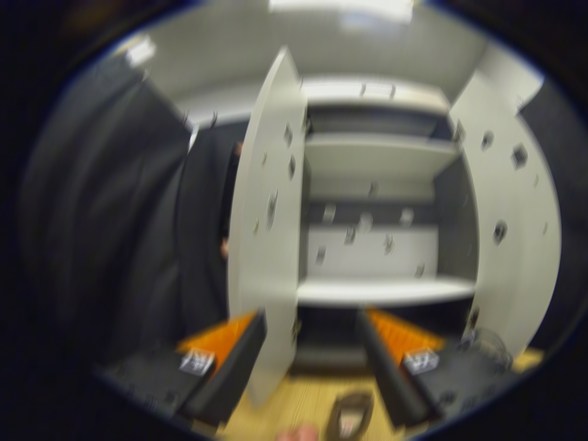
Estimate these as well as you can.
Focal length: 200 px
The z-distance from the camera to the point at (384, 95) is 49.1 cm.
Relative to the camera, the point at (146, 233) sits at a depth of 71.1 cm.
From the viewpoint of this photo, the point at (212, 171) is 105.8 cm away.
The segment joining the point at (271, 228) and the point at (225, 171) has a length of 90.1 cm.
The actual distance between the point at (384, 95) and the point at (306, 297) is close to 75.3 cm.
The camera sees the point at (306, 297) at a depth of 41.8 cm.
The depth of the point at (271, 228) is 28.6 cm.
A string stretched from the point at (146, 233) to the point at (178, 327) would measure 57.4 cm.
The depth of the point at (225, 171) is 104.0 cm.
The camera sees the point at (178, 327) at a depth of 75.6 cm.
